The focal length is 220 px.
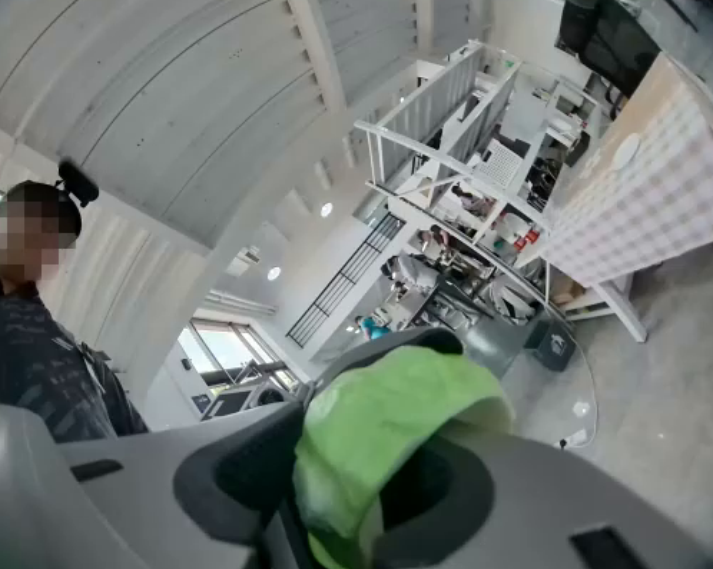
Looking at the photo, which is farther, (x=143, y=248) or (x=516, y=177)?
(x=143, y=248)

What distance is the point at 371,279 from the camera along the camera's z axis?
6.455 metres

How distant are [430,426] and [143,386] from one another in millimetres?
2964

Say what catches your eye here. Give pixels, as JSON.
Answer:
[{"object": "cabbage leaf", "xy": [391, 412]}]

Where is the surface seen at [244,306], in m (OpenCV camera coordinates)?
(-3.326, 0.648, 5.850)

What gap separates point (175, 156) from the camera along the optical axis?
1.108m

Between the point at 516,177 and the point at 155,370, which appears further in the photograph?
the point at 155,370

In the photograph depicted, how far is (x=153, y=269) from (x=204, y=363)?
9.588 ft

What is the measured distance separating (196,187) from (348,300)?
5.306 meters

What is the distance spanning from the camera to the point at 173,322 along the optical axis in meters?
1.616

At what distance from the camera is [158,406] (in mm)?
1739

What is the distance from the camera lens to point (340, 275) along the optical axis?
648.1 centimetres

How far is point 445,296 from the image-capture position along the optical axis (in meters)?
2.656

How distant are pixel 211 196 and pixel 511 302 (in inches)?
99.00

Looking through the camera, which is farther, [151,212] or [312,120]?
[312,120]

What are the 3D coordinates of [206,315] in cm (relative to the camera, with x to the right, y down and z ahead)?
(-389.6, 78.9, 481.6)

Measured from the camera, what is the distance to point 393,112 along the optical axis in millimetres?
1181

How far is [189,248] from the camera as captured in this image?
4.681 ft
